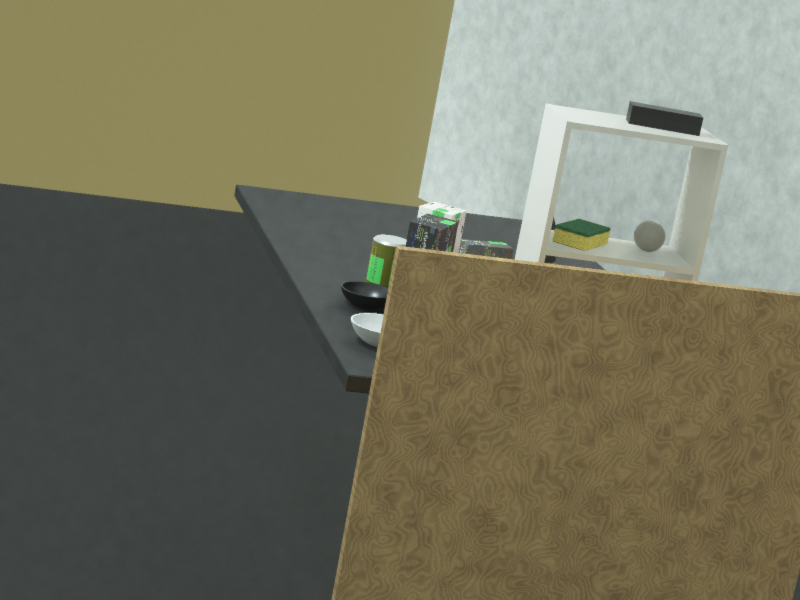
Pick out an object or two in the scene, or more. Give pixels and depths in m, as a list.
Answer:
- bowl (365, 294): 3.738 m
- ball (649, 235): 3.462 m

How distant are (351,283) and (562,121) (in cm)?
60.4

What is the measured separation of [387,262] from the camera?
3.757 metres

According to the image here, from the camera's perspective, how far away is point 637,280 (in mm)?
3109

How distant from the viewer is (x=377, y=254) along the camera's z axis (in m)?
3.762

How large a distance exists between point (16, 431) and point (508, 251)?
2.146m

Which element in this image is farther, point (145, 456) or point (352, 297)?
point (145, 456)

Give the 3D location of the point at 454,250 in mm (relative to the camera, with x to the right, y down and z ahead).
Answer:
(107, -97, 3826)

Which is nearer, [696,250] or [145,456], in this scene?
[696,250]

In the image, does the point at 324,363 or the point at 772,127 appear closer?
the point at 324,363

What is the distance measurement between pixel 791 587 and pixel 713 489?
0.812 ft

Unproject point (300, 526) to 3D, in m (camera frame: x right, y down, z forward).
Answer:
(-0.254, 0.579, 4.997)

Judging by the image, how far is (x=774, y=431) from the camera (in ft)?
10.649

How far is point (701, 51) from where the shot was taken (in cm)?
745.8

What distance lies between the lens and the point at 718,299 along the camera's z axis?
10.336 ft

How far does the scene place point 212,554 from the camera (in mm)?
4729

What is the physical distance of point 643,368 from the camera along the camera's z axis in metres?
3.158

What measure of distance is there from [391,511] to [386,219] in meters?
1.400
